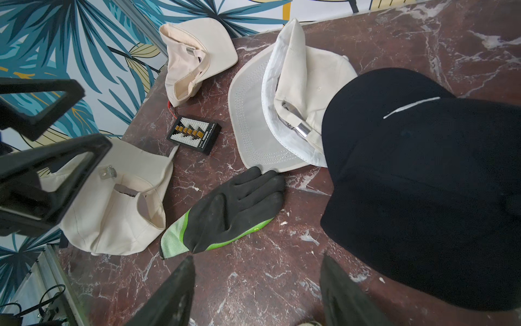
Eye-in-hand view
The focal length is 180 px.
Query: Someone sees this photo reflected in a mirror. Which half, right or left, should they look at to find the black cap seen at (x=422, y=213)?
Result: left
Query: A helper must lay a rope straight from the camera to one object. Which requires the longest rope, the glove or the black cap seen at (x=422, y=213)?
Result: the glove
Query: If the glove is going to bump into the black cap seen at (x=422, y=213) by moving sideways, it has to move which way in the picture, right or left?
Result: right
